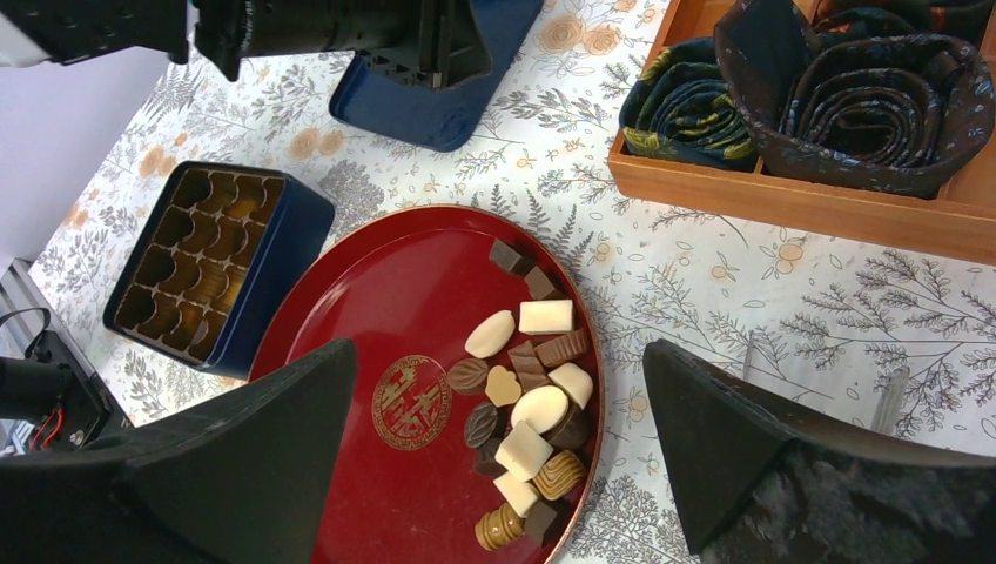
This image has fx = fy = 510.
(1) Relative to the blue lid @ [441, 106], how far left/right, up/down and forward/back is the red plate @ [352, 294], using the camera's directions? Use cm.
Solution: left: 7.2, down: 17.4 and back: 3.2
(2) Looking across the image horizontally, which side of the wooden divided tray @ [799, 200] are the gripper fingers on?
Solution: left
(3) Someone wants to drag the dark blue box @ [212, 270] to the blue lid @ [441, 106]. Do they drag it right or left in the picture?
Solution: right
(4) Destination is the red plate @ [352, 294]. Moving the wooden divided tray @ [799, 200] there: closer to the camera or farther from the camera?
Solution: farther
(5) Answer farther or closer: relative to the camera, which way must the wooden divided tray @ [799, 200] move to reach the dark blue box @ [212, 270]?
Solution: farther
